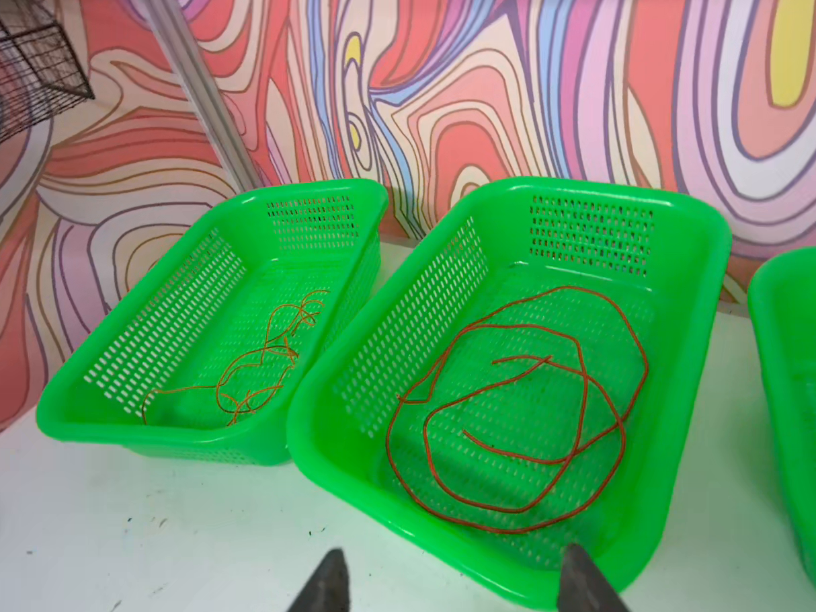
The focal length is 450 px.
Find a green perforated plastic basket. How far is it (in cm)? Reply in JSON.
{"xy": [533, 235], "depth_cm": 54.2}
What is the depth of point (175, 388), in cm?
52.0
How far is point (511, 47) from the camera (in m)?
0.458
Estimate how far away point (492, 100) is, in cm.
50.1
